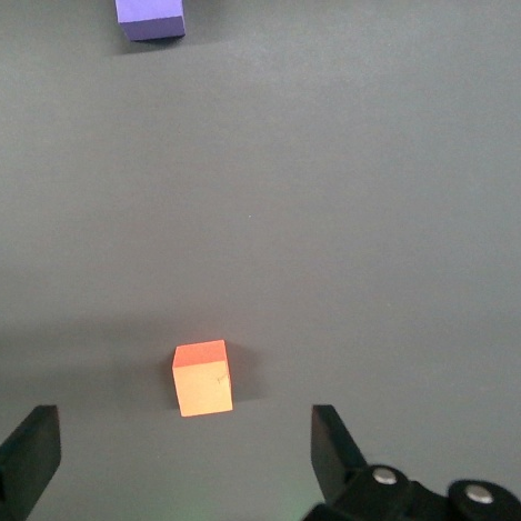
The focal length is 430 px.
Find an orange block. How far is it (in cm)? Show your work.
Location: (202, 378)
Endpoints: (197, 343), (207, 413)
Size in the image = √((207 − 197)² + (413 − 343)²) = 71 px
Real size ≈ 8.3 cm
Distance = focal length × real size / size in the image = 430 × 8.3 / 71 = 50.3 cm
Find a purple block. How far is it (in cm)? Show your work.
Location: (149, 17)
Endpoints: (118, 21), (183, 21)
Size in the image = 183 − 118 = 65 px
Real size ≈ 6.3 cm
Distance = focal length × real size / size in the image = 430 × 6.3 / 65 = 41.7 cm
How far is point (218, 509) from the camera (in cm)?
59.8
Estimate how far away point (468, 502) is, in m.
0.094
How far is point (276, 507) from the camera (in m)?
0.596
